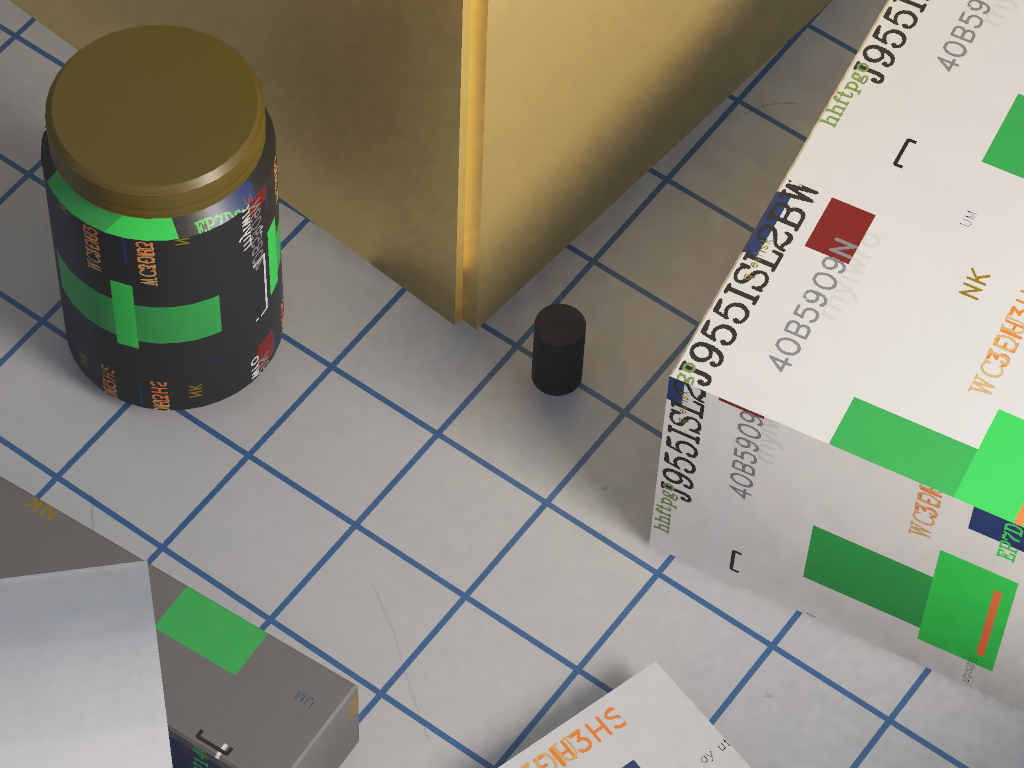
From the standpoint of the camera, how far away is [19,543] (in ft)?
3.282

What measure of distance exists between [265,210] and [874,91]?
0.620 ft

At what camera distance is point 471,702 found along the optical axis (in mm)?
1015

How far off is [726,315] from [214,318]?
0.160m

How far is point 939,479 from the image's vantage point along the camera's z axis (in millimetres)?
951

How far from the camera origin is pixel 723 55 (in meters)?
1.123

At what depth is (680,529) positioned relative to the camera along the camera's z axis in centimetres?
103.1

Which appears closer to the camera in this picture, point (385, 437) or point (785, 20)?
point (385, 437)

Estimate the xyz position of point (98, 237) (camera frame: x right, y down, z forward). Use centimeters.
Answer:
(-12.2, -4.3, 99.4)

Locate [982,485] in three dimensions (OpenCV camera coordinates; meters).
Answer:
(0.132, 0.029, 0.950)

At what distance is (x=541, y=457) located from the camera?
1064 millimetres

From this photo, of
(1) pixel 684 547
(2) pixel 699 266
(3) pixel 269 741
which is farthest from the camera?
(2) pixel 699 266

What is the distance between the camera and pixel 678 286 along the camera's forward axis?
1.103m

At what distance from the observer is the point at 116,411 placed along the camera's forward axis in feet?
3.509

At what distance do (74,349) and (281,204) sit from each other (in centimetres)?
9.4

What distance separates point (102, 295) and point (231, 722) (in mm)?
141

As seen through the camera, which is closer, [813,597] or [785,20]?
[813,597]

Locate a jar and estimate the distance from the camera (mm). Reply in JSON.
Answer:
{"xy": [164, 216], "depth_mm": 984}
